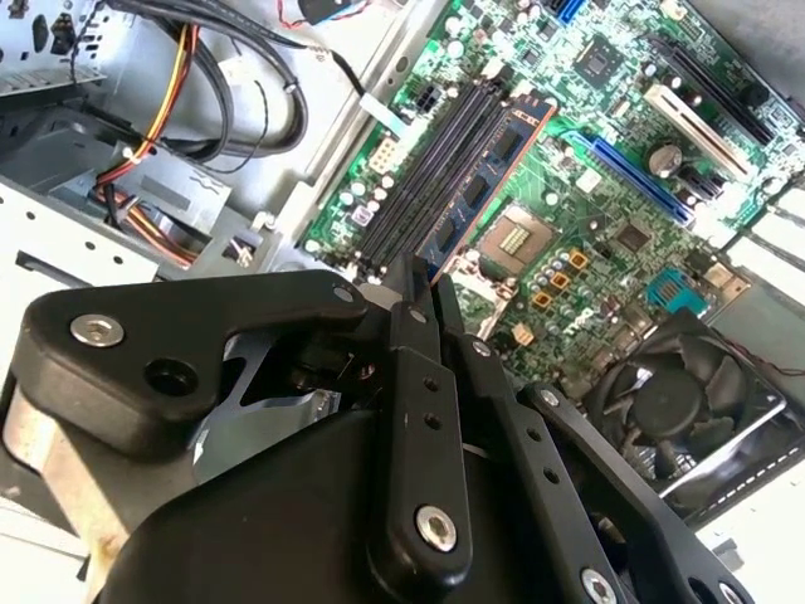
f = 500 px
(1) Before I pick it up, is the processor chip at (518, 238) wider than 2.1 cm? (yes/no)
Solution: yes
